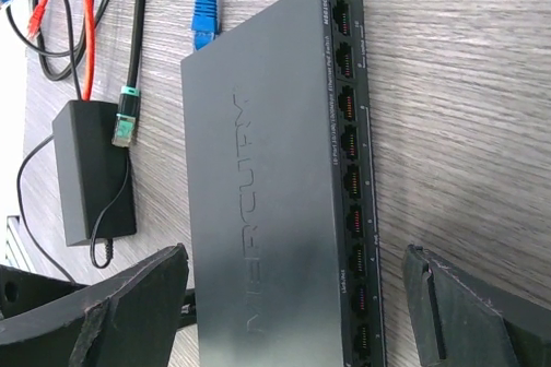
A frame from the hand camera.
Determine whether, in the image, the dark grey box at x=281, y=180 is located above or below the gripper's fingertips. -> Above.
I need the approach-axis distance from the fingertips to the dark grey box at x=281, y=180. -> 34 mm.
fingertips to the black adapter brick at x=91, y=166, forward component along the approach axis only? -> 141 mm.
